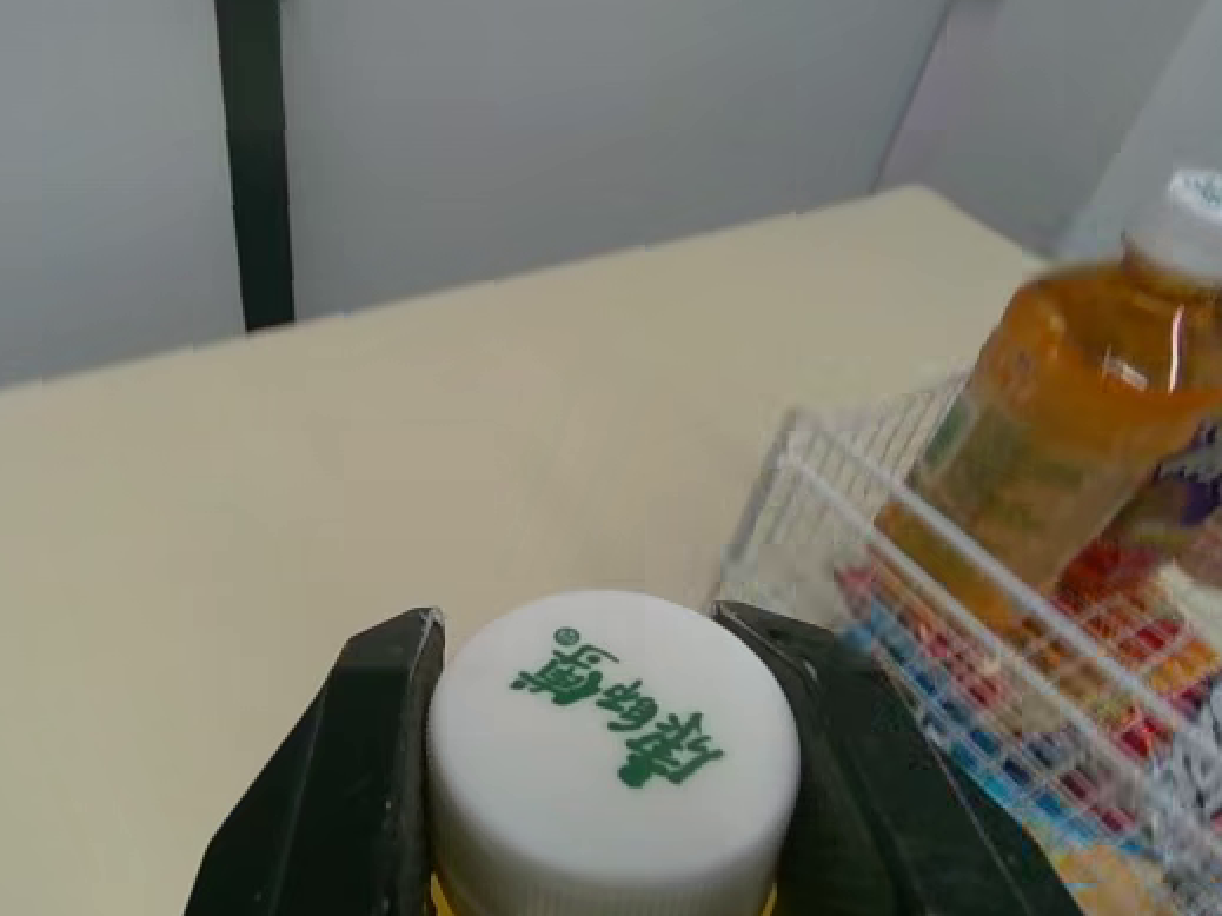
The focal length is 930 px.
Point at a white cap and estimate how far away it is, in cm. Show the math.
Position in the image: (606, 768)
Edge pixels: (432, 794), (797, 794)
Size in pixels = 797 − 432 = 365 px
True size ≈ 2.9 cm
Distance from the camera = focal length × true size / size in pixels = 930 × 2.9 / 365 = 7.4 cm
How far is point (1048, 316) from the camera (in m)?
0.248
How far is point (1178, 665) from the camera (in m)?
0.379
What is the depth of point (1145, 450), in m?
0.251
